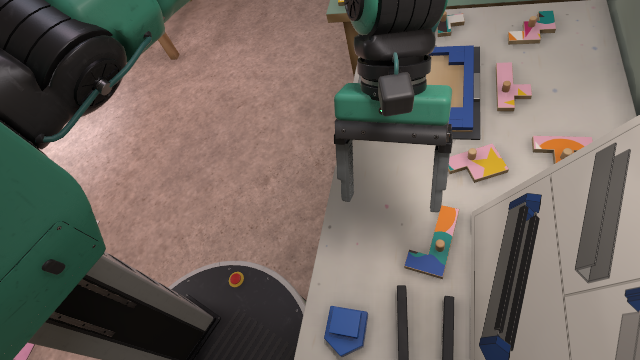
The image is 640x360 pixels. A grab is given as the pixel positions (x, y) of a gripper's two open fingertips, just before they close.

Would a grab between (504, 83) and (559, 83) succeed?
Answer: No

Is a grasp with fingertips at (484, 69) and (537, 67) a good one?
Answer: No

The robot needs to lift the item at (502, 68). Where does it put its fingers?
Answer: [[487, 74], [523, 103]]

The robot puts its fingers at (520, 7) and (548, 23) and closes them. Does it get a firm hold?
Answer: No

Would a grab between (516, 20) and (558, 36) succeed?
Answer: Yes

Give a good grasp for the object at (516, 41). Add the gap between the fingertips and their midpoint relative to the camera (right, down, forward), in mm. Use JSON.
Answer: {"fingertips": [[518, 20], [548, 36]], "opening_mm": 66, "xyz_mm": [384, -273, 710]}

